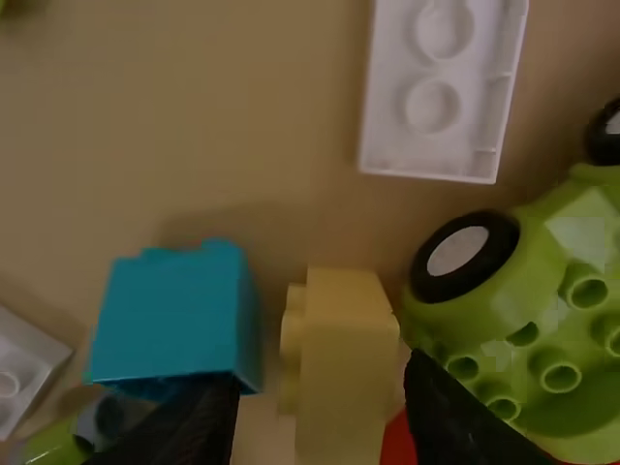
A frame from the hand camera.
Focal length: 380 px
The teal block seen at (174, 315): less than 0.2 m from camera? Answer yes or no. Yes
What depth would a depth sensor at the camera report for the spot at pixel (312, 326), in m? Somewhere near 0.077 m.
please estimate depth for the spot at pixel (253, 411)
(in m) About 0.120 m from the camera.
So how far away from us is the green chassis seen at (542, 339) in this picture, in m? Its depth is about 0.084 m.
